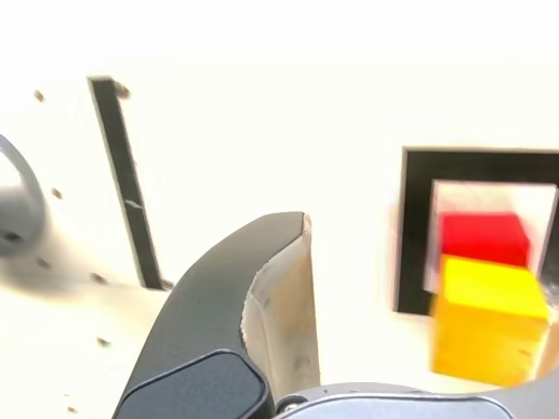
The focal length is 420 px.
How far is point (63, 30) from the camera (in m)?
0.249
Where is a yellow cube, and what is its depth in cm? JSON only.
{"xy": [491, 310], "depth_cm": 17.4}
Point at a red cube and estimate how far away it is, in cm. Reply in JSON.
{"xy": [484, 236], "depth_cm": 20.9}
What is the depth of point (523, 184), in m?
0.223
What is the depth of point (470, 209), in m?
0.236
